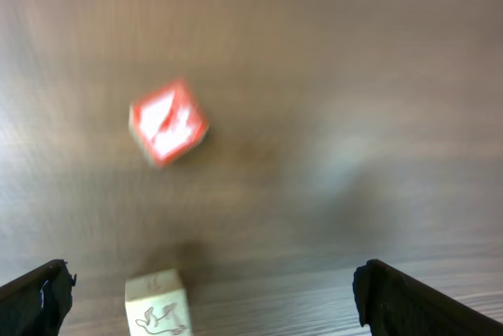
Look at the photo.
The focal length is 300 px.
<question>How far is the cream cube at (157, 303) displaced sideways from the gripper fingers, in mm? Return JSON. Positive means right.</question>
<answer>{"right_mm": -31}</answer>
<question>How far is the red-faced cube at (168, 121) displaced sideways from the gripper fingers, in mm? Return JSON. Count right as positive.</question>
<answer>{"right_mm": -25}</answer>
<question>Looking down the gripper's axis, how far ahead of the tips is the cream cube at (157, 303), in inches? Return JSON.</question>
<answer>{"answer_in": 1.6}</answer>
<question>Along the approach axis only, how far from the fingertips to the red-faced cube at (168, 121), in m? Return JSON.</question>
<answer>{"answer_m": 0.080}</answer>
